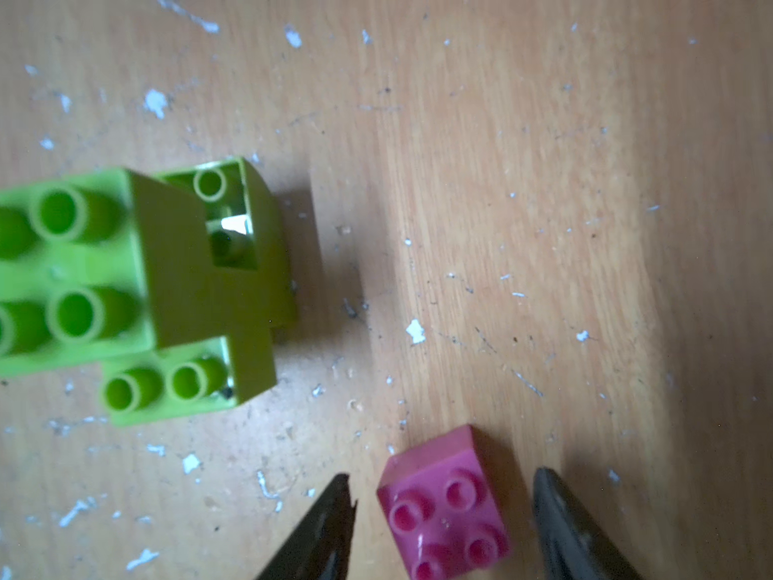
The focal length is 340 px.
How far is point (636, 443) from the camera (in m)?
0.11
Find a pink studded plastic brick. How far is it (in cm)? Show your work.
Location: (438, 502)
Endpoints: (391, 530), (490, 491)
Size in the image = √((490 - 391)² + (530 - 491)²) = 106 px
Physical size ≈ 2.9 cm
Depth = focal length × physical size / size in the image = 340 × 2.9 / 106 = 9.3 cm
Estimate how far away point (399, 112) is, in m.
0.11
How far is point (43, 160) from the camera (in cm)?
11.7
